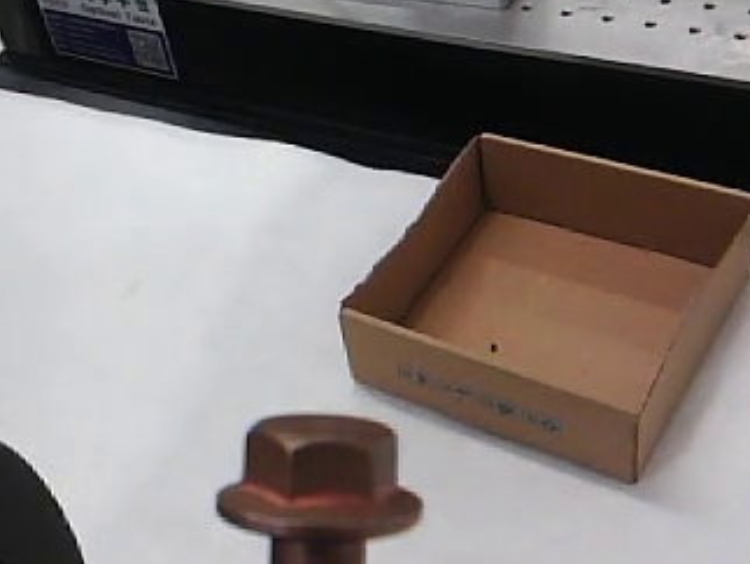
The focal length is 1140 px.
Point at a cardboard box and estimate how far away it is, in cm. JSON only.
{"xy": [485, 367], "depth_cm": 50.6}
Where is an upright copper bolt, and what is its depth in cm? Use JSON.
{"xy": [315, 544], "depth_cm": 10.4}
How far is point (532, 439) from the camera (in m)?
0.524
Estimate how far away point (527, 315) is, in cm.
58.1
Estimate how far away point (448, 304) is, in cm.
59.6
